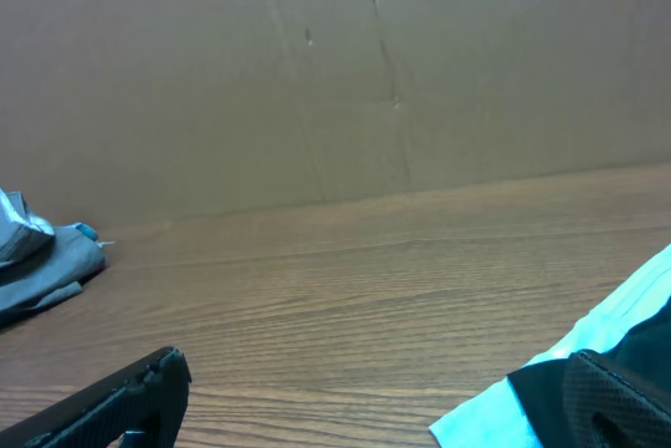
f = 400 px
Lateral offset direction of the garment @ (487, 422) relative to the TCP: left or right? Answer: Right
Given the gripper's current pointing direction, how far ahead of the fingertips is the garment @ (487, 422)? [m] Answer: 0.118m
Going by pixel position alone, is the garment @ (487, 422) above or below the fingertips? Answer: Below
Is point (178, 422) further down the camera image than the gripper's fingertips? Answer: Yes
